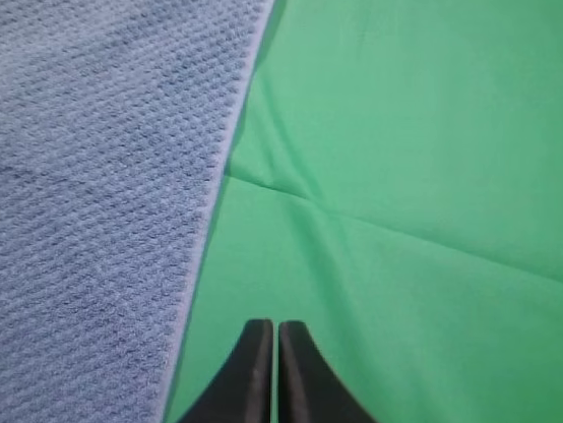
Seen from the camera, the surface at column 157, row 9 lies at a depth of 14.0 inches.
The distance of the surface at column 203, row 345 from the surface at column 157, row 9 is about 9.2 inches.
The surface at column 52, row 311 is at a depth of 11.9 inches.
The camera sees the surface at column 542, row 359 at a depth of 12.0 inches.
Looking through the camera, the surface at column 203, row 345 is about 11.9 inches away.
The distance between the lens and the surface at column 374, row 186 is 12.9 inches.
